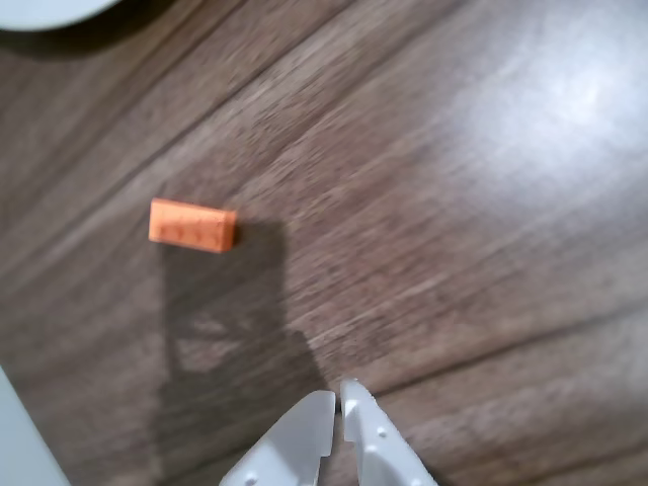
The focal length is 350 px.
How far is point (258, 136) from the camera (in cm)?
15.0
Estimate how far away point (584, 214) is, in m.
0.121
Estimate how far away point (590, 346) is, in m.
0.124
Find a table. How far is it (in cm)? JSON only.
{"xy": [487, 203], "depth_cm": 12.9}
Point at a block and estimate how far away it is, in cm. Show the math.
Location: (192, 224)
Endpoints: (150, 219), (235, 233)
Size in pixels = sqrt((235 - 150)^2 + (233 - 219)^2) = 86 px
True size: about 3.8 cm
Distance = focal length * true size / size in pixels = 350 * 3.8 / 86 = 15.5 cm
